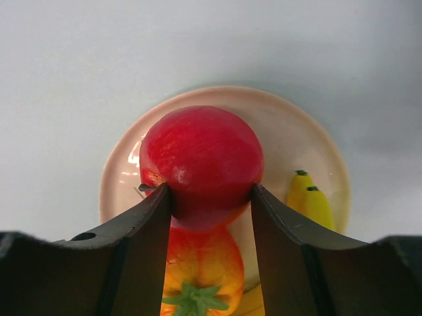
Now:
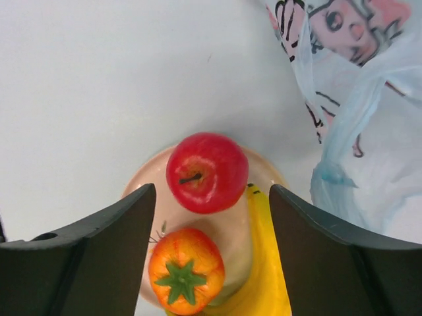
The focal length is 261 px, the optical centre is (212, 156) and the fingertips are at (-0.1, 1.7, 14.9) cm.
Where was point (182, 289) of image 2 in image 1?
[192, 310]
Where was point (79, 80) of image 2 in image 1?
out of view
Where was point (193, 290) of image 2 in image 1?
[206, 312]
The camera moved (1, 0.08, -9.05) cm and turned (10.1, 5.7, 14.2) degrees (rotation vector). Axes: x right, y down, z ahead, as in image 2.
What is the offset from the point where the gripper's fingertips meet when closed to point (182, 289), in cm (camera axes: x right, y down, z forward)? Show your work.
In image 1: (192, 310)
Lens distortion: small
With the camera's turn undone = (192, 310) rotated by (-10.1, -5.7, -14.2) degrees = (212, 385)
Shift in y = 385 − 289 = 96 px
Pixels from centre = 385 − 156 = 229 px
Depth = (focal length × move down − pixels from centre × move ahead) ÷ shift = (261 × 0.08 − 229 × (-9.05)) ÷ 96 = (20.88 − (-2072.45)) ÷ 96 = 2093.33 ÷ 96 = 21.8 cm
Right of the camera ≈ -2.5 cm
Down from the camera ≈ 11.3 cm
Offset = (right, down, depth) − fingertips = (-2.5, 11.3, 21.8) − (-0.1, 1.7, 14.9) = (-2.4, 9.6, 6.9) cm
Between the fingers? no
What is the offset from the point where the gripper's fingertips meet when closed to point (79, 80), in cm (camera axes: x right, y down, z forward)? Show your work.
In image 1: out of view, so can't triangulate
Depth by eye ≈ 27.8 cm
Right of the camera = (x − centre x) × depth ÷ focal length = (79 − 212) × 27.8 ÷ 261 = -14.2 cm
Down from the camera = (y − centre y) × depth ÷ focal length = (80 − 156) × 27.8 ÷ 261 = -8.1 cm
Offset = (right, down, depth) − fingertips = (-14.2, -8.1, 27.8) − (-0.1, 1.7, 14.9) = (-14.1, -9.8, 12.9) cm
Between the fingers? no
